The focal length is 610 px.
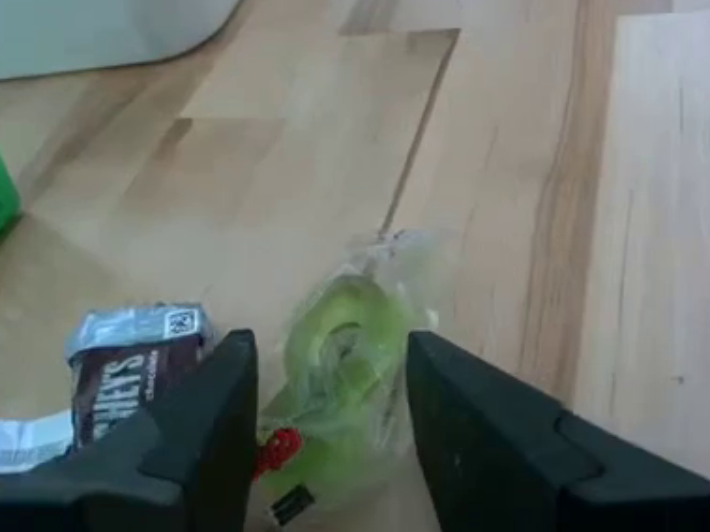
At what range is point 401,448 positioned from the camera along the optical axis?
0.364ft

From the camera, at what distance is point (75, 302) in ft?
0.506

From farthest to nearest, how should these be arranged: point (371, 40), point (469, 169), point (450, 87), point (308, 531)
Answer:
point (371, 40) > point (450, 87) > point (469, 169) > point (308, 531)

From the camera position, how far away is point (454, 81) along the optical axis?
17.7 centimetres

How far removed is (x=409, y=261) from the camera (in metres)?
0.138

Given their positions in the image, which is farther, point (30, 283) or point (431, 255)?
point (30, 283)

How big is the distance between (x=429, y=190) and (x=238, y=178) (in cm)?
5.5

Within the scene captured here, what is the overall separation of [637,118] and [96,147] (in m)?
0.164

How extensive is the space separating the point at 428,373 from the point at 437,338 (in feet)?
0.036

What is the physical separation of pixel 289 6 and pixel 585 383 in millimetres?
183

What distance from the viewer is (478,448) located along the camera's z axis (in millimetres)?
79

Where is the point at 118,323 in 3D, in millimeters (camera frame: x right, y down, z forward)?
(-52, 13, 130)

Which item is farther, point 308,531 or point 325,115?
point 325,115

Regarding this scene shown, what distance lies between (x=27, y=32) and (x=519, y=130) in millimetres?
194

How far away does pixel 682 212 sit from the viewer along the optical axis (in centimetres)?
13.1

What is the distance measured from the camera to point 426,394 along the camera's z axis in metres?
0.097

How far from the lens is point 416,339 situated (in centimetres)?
10.5

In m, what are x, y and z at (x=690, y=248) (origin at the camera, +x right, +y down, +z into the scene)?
(0.064, -0.004, 0.126)

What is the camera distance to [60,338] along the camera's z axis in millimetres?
147

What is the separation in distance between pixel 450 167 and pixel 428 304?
0.042m

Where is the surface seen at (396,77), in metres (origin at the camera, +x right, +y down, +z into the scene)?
(0.012, -0.057, 0.185)

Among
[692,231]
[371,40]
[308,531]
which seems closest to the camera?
[308,531]
